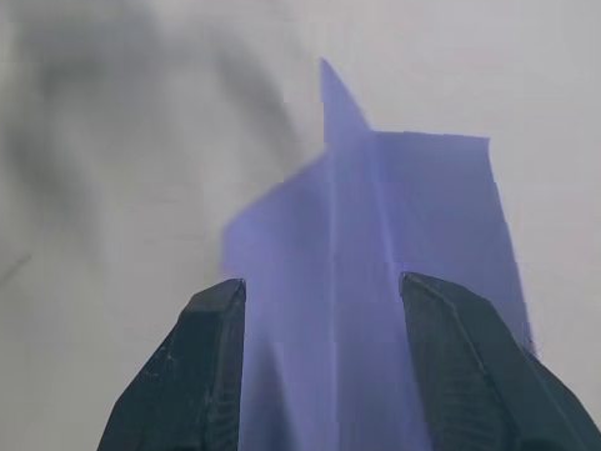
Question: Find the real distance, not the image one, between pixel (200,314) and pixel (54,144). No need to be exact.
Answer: 126 millimeters

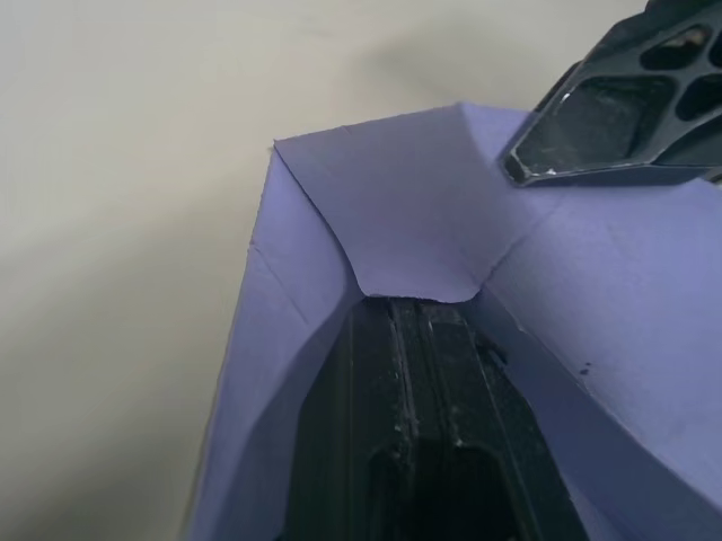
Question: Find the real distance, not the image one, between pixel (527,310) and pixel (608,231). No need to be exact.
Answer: 20 millimeters

